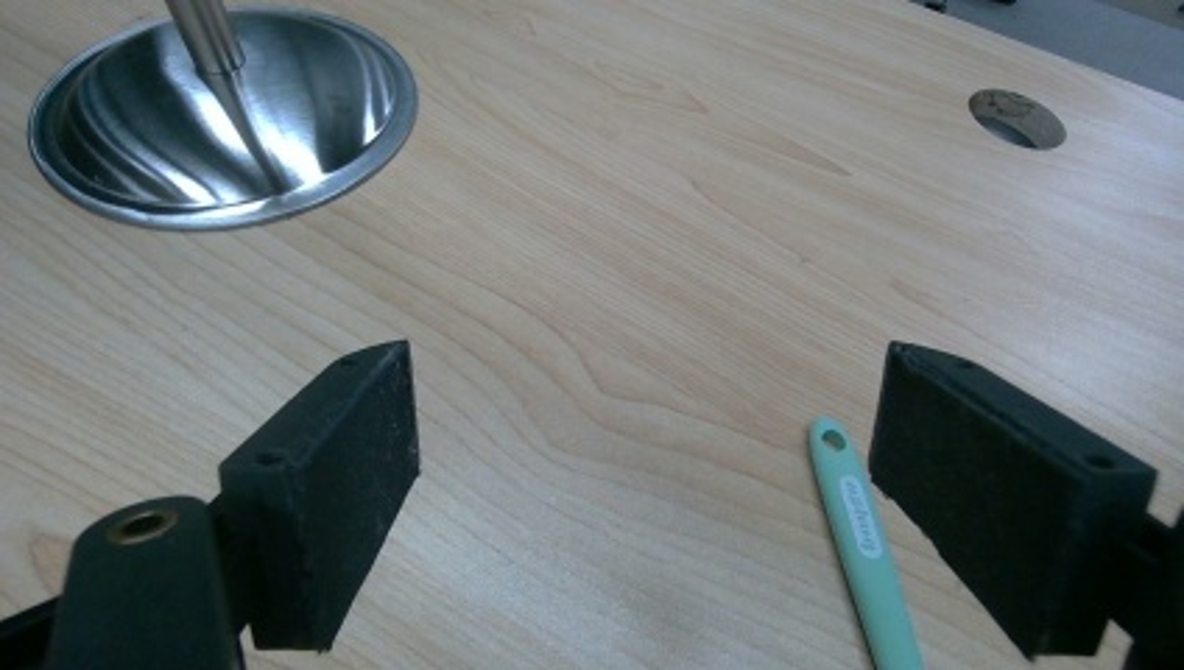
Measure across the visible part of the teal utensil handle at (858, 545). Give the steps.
True span ≈ 1.4 cm
Edge pixels: (838, 552), (883, 538)
Span in pixels = sqrt((883 - 838)^2 + (552 - 538)^2) = 47 px
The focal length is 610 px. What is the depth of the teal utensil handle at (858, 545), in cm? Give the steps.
Distance = focal length * true span / span in pixels = 610 * 1.4 / 47 = 18.2 cm
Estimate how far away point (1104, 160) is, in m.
0.300
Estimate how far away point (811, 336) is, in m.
0.220
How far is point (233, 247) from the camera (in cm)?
21.5
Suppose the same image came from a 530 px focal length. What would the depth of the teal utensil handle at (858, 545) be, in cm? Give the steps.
Distance = focal length * true span / span in pixels = 530 * 1.4 / 47 = 15.8 cm
